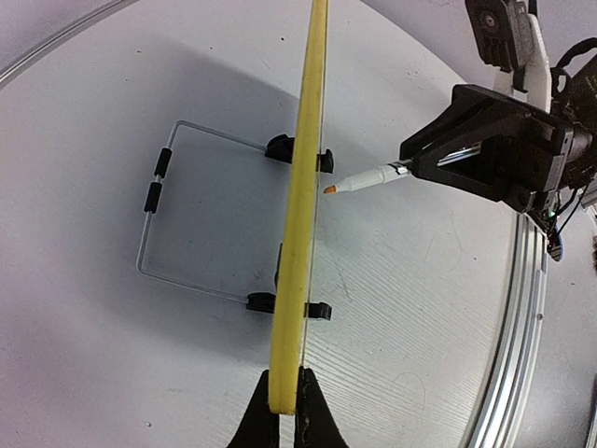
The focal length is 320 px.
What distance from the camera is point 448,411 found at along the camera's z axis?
0.940ft

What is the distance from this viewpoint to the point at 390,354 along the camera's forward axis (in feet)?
0.96

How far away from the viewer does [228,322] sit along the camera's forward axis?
252 millimetres

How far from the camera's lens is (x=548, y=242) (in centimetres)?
46.8

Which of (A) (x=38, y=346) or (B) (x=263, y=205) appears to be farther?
(B) (x=263, y=205)

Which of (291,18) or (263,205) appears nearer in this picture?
(263,205)

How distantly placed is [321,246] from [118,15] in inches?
16.40

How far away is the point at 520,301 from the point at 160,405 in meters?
0.48

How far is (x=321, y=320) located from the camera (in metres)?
0.28

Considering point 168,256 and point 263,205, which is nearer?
point 168,256

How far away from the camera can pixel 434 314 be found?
1.076ft

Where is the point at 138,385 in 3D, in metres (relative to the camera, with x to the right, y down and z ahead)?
(-0.120, 0.132, 0.208)

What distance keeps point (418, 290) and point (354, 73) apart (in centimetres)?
32.3

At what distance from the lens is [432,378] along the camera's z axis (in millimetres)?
296

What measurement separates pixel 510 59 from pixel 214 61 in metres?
0.33

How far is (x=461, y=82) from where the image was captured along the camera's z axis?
574 millimetres

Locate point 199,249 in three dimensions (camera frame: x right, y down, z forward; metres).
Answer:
(-0.079, 0.027, 0.266)

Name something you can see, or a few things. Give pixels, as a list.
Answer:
- wire stand (153,197)
